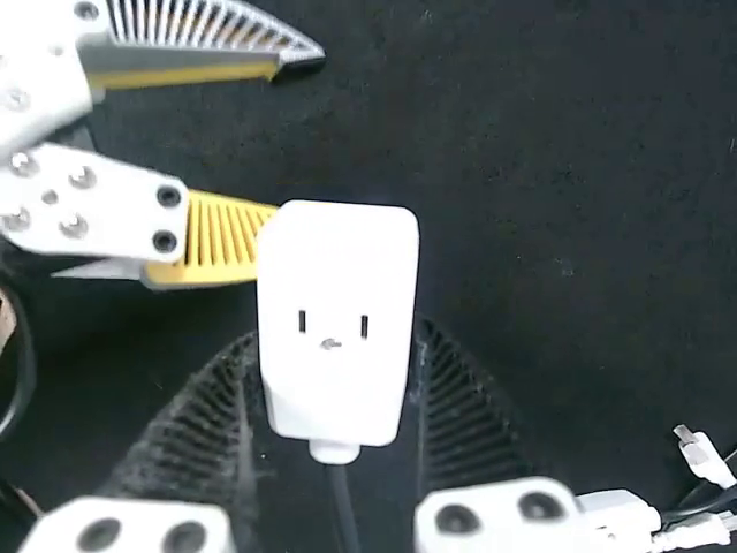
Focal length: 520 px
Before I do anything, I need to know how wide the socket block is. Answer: Approximately 3.3 cm
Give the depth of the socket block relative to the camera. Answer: Approximately 10.9 cm
